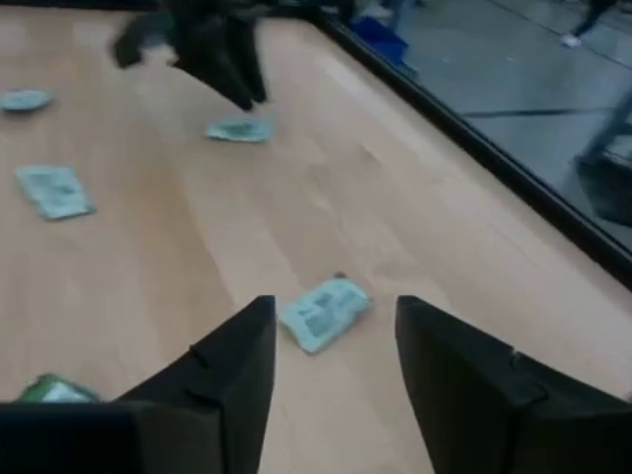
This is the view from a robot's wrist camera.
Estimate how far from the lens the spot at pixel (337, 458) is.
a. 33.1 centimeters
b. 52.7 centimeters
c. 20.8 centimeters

c

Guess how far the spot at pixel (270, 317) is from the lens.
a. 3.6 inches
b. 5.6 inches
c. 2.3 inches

a

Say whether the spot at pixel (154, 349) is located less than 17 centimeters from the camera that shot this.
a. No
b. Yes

a

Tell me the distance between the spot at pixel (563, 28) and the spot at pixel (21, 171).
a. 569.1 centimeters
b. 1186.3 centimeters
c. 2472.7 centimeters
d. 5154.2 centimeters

a

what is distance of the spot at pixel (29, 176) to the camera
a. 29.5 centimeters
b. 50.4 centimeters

a

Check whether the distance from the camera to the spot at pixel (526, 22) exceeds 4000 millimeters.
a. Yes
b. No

a

